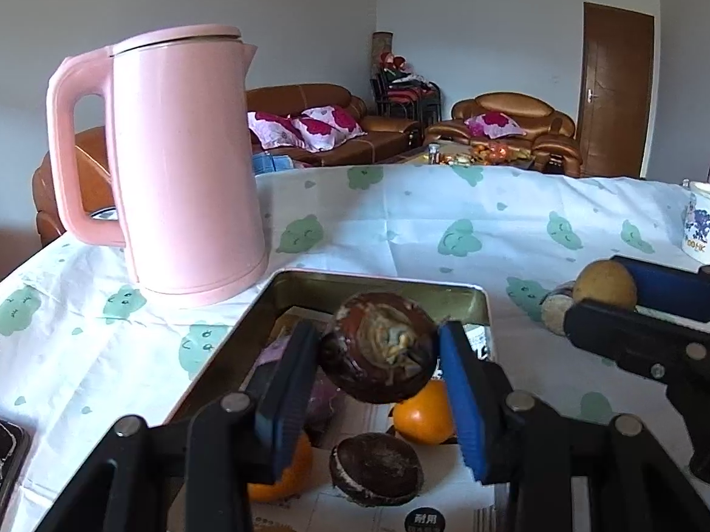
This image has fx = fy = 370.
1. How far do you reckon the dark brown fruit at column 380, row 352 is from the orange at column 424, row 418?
~81 mm
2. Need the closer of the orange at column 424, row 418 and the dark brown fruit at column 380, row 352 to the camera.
the dark brown fruit
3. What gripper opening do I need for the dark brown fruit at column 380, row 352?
~35 mm
